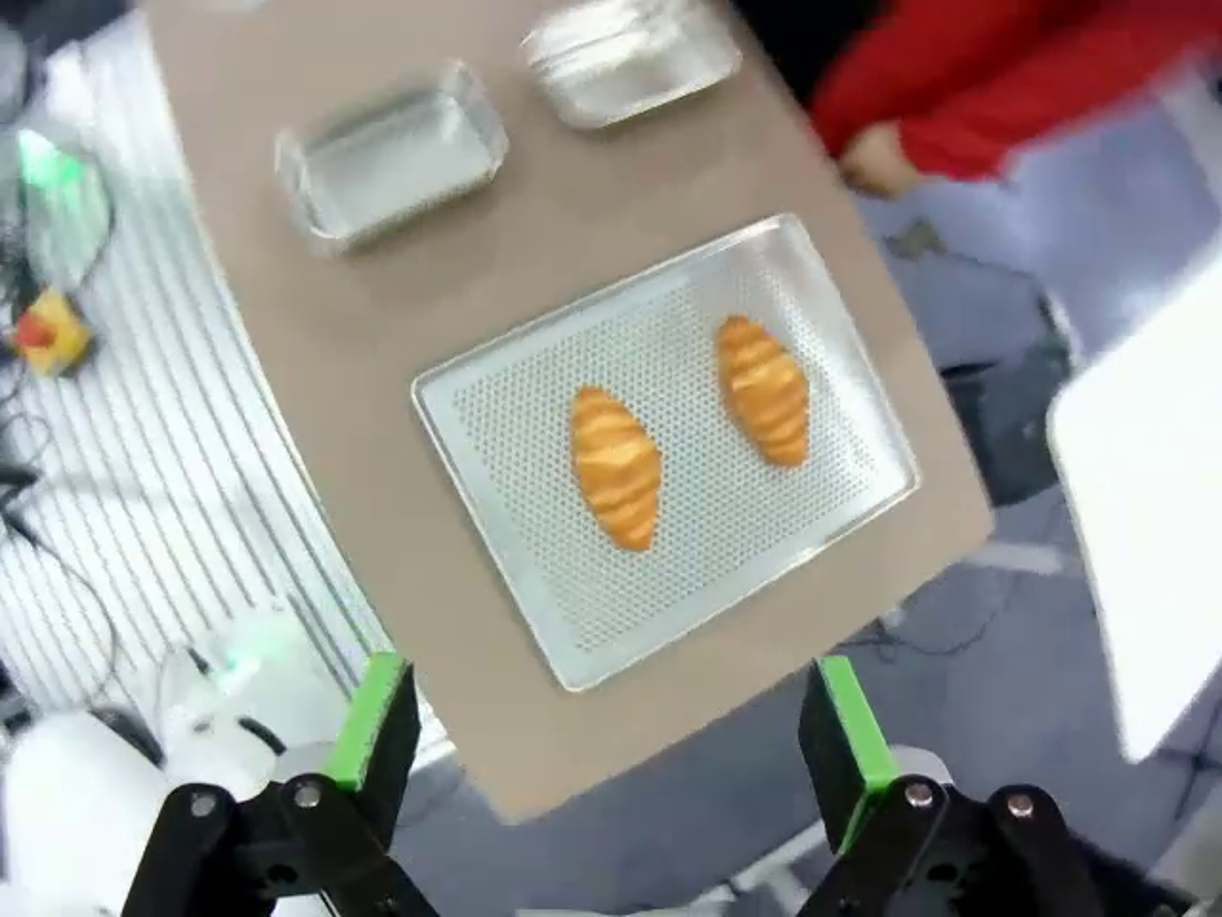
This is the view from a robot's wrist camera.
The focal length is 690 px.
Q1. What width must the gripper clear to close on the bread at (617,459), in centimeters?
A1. 7.1

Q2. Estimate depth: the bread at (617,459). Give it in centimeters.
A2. 55.9

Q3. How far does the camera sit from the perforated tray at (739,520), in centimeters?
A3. 63.1

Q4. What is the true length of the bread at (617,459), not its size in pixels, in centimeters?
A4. 12.0

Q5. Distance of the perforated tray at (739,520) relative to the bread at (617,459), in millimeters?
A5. 145

